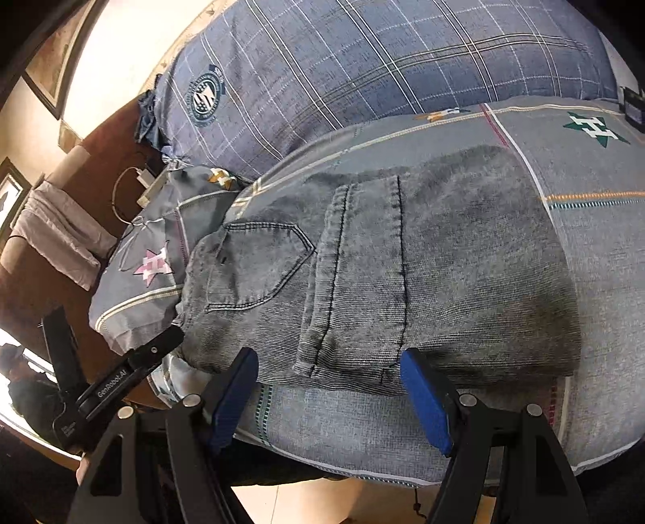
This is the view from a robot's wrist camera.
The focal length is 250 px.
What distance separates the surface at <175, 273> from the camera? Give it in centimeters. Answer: roughly 37.5 cm
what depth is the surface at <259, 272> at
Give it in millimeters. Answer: roughly 246 mm
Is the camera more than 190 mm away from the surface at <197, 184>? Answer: yes
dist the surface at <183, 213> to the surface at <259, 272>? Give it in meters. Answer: roughly 0.308 m
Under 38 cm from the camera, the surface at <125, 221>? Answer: no
